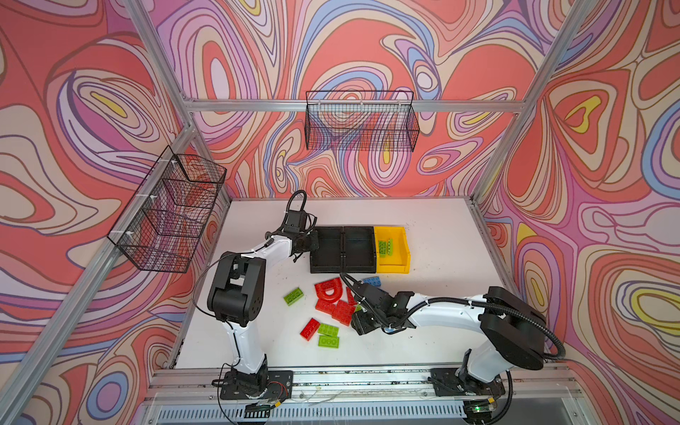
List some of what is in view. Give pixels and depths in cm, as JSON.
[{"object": "red lego", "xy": [312, 325], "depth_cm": 84.0}]
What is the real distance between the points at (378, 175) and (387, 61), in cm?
46.3
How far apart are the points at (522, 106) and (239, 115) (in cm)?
102.8
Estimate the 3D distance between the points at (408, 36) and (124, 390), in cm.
126.8
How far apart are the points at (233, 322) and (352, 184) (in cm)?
84.9
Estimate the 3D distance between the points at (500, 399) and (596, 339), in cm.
29.7
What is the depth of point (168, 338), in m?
0.83
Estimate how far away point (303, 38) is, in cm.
80.3
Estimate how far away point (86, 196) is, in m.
0.57
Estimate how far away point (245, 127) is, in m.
1.01
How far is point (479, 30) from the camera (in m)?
0.79
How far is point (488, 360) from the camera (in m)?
0.56
